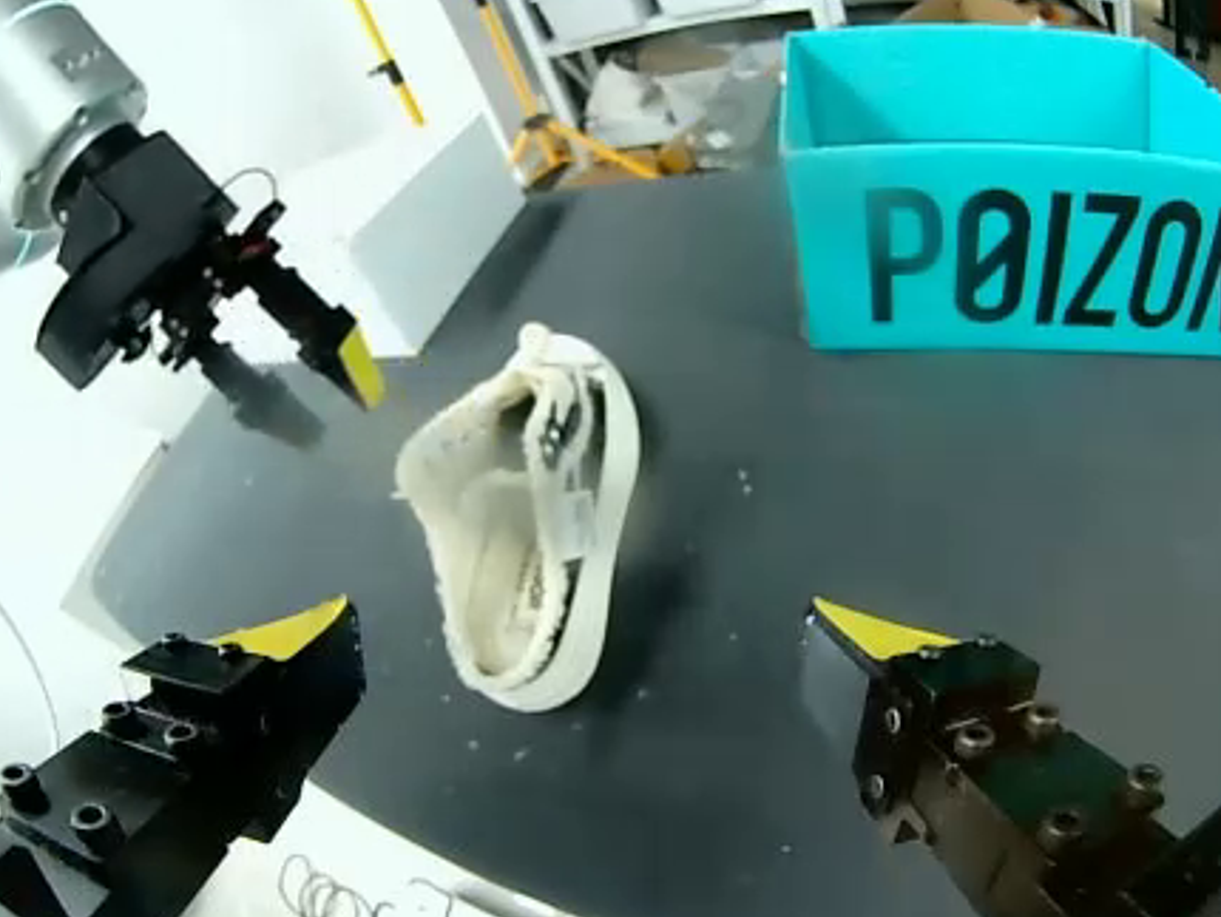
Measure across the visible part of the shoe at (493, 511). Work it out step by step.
True size ≈ 12.6 cm
Edge pixels: (400, 493), (620, 536)
Apparent size = √((620 − 400)² + (536 − 493)²) = 224 px
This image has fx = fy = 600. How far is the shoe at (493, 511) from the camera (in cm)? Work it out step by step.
Depth = focal length × true size ÷ apparent size = 600 × 12.6 ÷ 224 = 33.8 cm
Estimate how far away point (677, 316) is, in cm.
48.9
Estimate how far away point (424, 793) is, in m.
0.280
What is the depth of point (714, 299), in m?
0.487
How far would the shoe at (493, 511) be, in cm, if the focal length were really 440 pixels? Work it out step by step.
Depth = focal length × true size ÷ apparent size = 440 × 12.6 ÷ 224 = 24.8 cm
